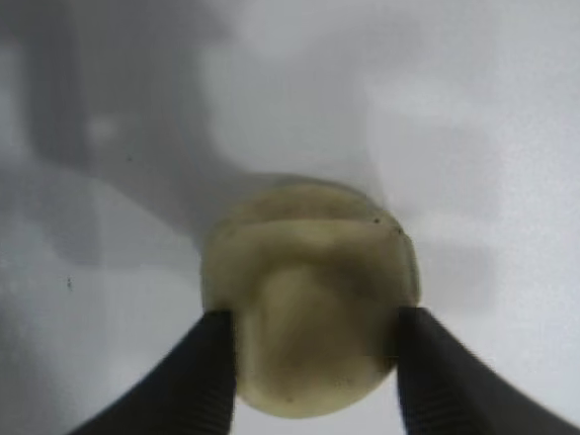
Operator: In three-dimensional space, how far apart are the spot at pixel column 520, row 83 and the spot at pixel column 53, row 132? Answer in millimetres.
Robot: 125 mm
Operator: The spot at pixel column 159, row 267 to the spot at pixel column 294, row 241, how far? Answer in millimetres.
Robot: 49 mm
Operator: How far does the spot at pixel column 159, row 267 lie from the point of view of this shot? Answer in millimetres.
Robot: 150 mm
Operator: Please report the distance between the lens and the spot at pixel column 294, row 241. Answer in millimetres.
Robot: 121 mm
Operator: Would you say the spot at pixel column 520, row 83 sits under 300 mm away from the camera? Reply YES or NO.
Robot: YES
Operator: How far from the camera would you say the spot at pixel column 70, row 28 is? Answer in millimetres.
Robot: 141 mm
Operator: What depth does the camera see the spot at pixel column 459, row 172 at? Answer in millimetres.
Robot: 137 mm
Operator: Estimate how far from the lens the spot at pixel column 512, row 21 is. Answer in millimetres.
Robot: 130 mm
